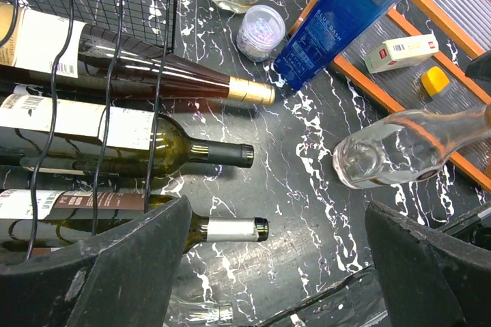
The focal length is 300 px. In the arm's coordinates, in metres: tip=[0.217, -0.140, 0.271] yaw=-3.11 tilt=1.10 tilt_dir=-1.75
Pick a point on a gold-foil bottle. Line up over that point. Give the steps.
Gold-foil bottle: at (248, 90)
Going straight down, the gripper lands at: (201, 213)
Gap right in the image: about 0.044 m
Gap up in the image: about 0.155 m
Image right, in the arm's axes = (cos(yaw), sin(yaw)) = (cos(-3.11), sin(-3.11)) = (-1.000, -0.032)
Image up, in the arm's axes = (-sin(yaw), cos(yaw)) = (0.032, -1.000)
Move = gap right * image right + gap up * image up = 0.044 * (-1.000, -0.032) + 0.155 * (0.032, -1.000) = (-0.039, -0.156) m
New position = tip + move = (0.217, -0.140) + (-0.039, -0.156) = (0.178, -0.296) m
Distance to move = sqrt((-0.039)^2 + (-0.156)^2) = 0.161 m
Lined up before the move (within 0.02 m)? 0.161 >= 0.02, so no
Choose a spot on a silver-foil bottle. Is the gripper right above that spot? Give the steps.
Silver-foil bottle: at (231, 229)
Going straight down, the gripper lands at: (201, 213)
Gap right in the image: about 0.024 m
Gap up in the image: about -0.018 m
Image right, in the arm's axes = (cos(yaw), sin(yaw)) = (cos(-3.11), sin(-3.11)) = (-1.000, -0.032)
Image up, in the arm's axes = (-sin(yaw), cos(yaw)) = (0.032, -1.000)
Move = gap right * image right + gap up * image up = 0.024 * (-1.000, -0.032) + (-0.018) * (0.032, -1.000) = (-0.025, 0.017) m
New position = tip + move = (0.217, -0.140) + (-0.025, 0.017) = (0.192, -0.123) m
Distance to move = sqrt((-0.025)^2 + 0.017^2) = 0.030 m
Lined up (within 0.02 m)? 0.030 >= 0.02, so no
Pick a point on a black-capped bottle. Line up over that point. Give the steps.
Black-capped bottle: at (221, 153)
Going straight down, the gripper lands at: (201, 213)
Gap right in the image: about 0.011 m
Gap up in the image: about 0.068 m
Image right, in the arm's axes = (cos(yaw), sin(yaw)) = (cos(-3.11), sin(-3.11)) = (-1.000, -0.032)
Image up, in the arm's axes = (-sin(yaw), cos(yaw)) = (0.032, -1.000)
Move = gap right * image right + gap up * image up = 0.011 * (-1.000, -0.032) + 0.068 * (0.032, -1.000) = (-0.009, -0.068) m
New position = tip + move = (0.217, -0.140) + (-0.009, -0.068) = (0.208, -0.208) m
Distance to move = sqrt((-0.009)^2 + (-0.068)^2) = 0.069 m
Lined up before the move (within 0.02 m)? 0.069 >= 0.02, so no
